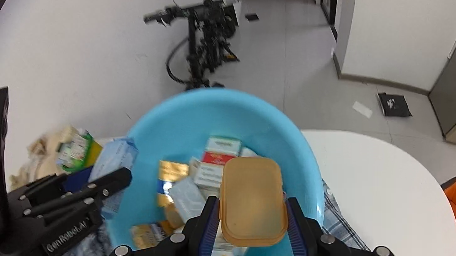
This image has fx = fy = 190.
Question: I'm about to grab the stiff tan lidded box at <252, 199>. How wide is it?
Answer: Roughly 4.0 cm

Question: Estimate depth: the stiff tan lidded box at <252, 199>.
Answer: Roughly 11.6 cm

